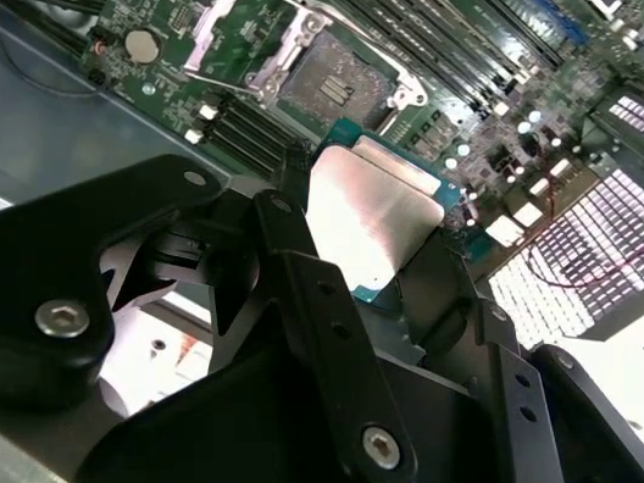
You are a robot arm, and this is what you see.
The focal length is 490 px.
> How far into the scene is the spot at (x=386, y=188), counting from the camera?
roughly 5.5 inches
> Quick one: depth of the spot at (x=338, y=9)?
roughly 11.3 inches
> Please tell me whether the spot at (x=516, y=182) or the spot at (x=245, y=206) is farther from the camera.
the spot at (x=516, y=182)
